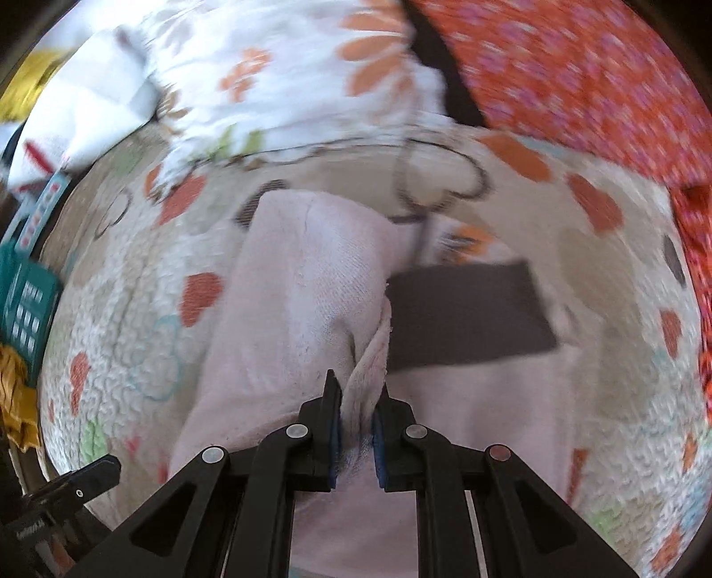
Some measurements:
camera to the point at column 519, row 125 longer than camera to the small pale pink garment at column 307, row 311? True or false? True.
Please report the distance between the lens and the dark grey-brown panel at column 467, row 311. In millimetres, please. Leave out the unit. 182
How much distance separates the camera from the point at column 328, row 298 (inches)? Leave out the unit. 5.4
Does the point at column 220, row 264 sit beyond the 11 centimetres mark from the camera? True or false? True.
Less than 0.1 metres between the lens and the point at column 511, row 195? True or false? False.
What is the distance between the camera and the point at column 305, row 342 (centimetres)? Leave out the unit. 13.5
